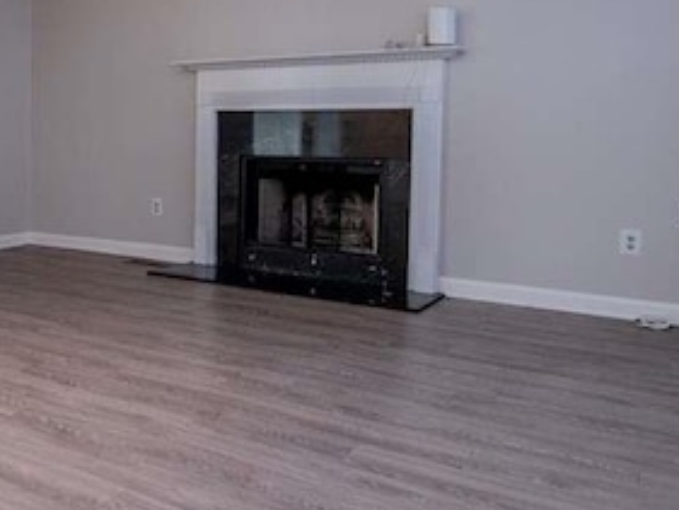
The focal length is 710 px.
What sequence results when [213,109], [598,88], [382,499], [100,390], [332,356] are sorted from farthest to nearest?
1. [213,109]
2. [598,88]
3. [332,356]
4. [100,390]
5. [382,499]

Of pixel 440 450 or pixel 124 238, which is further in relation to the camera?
pixel 124 238

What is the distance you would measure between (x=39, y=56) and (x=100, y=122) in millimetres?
811

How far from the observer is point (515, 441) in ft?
7.52

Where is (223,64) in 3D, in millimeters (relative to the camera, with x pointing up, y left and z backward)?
(1213, 738, -4355)

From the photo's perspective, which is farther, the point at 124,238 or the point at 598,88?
the point at 124,238

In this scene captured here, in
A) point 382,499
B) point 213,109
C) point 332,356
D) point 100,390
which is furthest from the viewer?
point 213,109

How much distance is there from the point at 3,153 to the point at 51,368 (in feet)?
10.1

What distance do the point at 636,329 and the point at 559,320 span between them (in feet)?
1.01

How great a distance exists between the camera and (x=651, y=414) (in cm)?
260

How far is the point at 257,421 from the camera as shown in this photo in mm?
2265

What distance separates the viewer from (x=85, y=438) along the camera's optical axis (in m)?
2.03

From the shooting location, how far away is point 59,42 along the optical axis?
5002 mm

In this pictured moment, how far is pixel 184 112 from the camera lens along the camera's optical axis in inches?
184

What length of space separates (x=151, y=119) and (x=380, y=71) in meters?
1.72

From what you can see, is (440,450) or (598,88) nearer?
(440,450)

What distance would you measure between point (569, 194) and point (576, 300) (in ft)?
1.72

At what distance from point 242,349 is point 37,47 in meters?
3.48

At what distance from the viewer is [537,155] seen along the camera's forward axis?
3889 millimetres

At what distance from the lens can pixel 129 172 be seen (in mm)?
4901

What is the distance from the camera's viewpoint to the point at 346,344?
3161mm

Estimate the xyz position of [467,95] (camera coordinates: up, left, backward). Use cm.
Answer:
(87, -66, -396)

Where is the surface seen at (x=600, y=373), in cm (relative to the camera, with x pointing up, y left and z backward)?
(-41, -91, -298)
